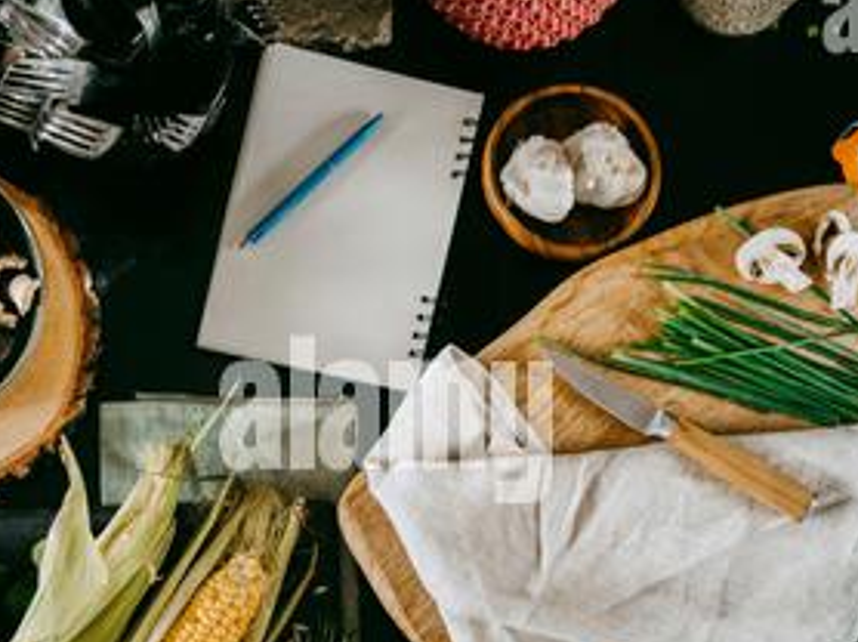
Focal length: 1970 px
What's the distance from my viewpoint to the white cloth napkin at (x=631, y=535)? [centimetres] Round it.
138 cm

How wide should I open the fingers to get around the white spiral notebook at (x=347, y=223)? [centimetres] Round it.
16 cm

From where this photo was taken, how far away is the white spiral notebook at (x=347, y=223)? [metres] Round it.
1.44 m

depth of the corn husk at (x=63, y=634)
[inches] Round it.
53 in

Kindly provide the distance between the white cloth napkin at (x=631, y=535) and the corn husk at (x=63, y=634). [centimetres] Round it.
40 cm

